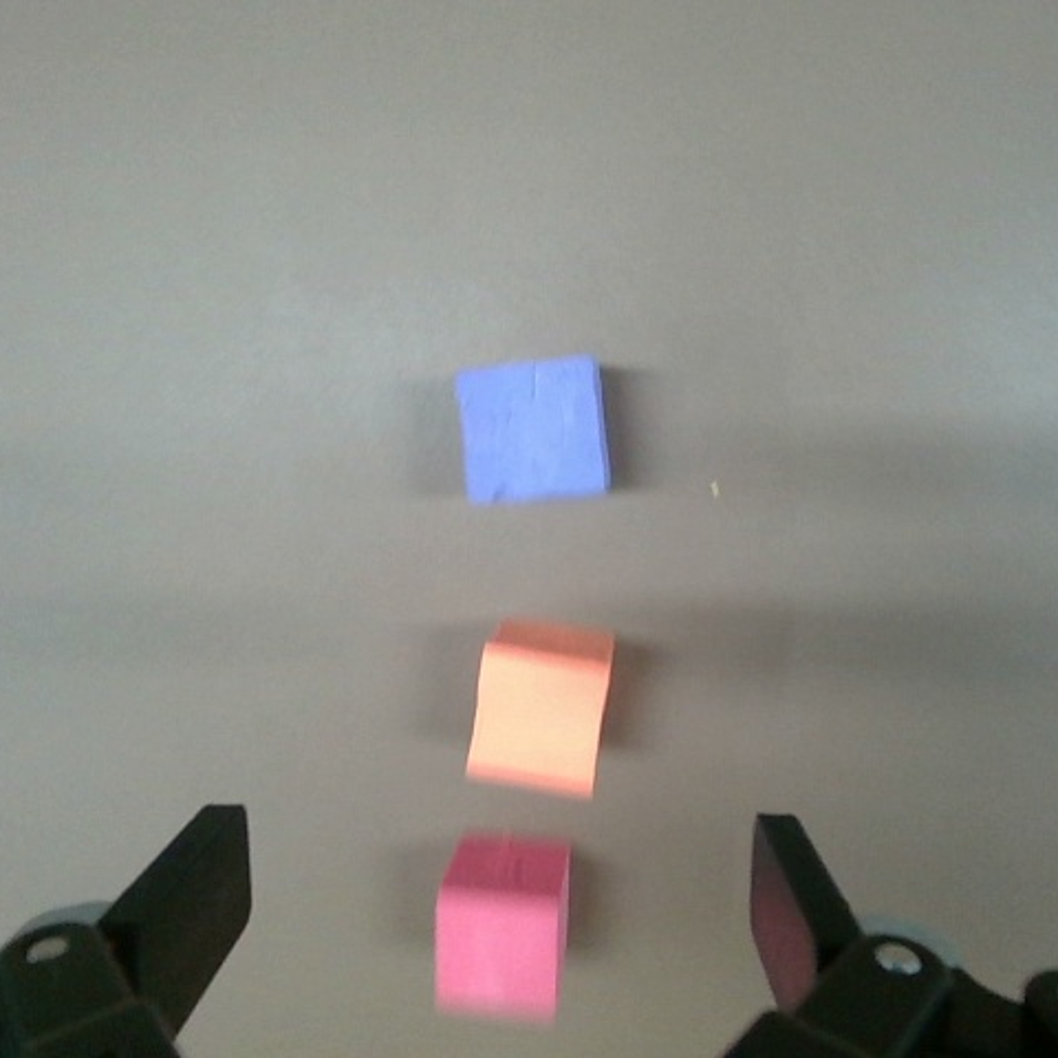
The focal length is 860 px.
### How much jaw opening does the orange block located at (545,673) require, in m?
0.057 meters

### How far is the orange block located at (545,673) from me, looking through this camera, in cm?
Looks like 38.4 centimeters.

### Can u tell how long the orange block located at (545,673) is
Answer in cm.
close to 8.1 centimeters

